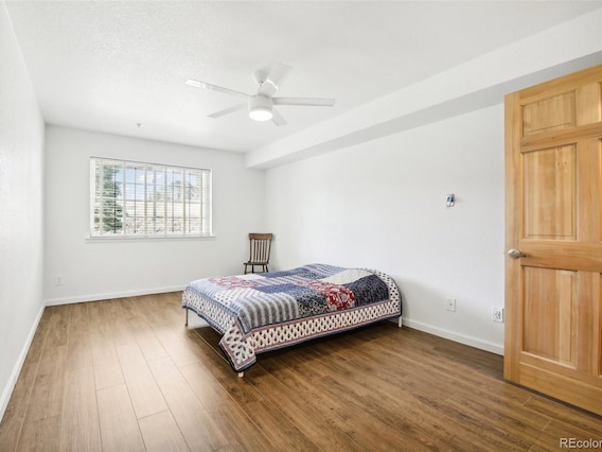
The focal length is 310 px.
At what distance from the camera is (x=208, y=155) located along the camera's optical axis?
5.45 meters

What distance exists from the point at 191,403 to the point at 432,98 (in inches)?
123

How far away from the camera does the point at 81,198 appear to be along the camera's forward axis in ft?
14.2

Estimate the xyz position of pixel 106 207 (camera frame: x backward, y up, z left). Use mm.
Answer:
(-4565, 280, 2943)

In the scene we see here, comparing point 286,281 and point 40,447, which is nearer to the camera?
point 40,447

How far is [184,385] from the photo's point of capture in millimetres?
2161

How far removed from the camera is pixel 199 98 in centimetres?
323

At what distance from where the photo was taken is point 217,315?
9.00 ft

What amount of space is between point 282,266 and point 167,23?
13.6ft

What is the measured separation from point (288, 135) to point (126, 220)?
2.83 meters

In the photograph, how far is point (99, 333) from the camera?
10.3 feet

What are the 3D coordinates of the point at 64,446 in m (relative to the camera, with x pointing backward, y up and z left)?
(-1.55, -1.13, 1.22)

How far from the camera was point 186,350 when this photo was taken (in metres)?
2.76

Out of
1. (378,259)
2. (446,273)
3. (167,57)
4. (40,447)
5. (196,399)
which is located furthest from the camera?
(378,259)

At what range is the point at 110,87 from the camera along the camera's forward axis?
2978 millimetres

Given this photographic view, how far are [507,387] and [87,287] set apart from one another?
16.4ft

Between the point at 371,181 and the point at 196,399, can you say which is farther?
the point at 371,181

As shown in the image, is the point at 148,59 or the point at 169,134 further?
the point at 169,134

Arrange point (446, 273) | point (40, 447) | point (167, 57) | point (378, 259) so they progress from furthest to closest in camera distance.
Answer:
point (378, 259)
point (446, 273)
point (167, 57)
point (40, 447)

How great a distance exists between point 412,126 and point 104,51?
9.85 ft

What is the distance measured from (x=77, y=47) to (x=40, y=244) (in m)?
2.56

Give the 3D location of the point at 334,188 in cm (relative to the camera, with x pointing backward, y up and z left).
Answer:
(-454, 55, -48)

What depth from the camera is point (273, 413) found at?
6.15ft
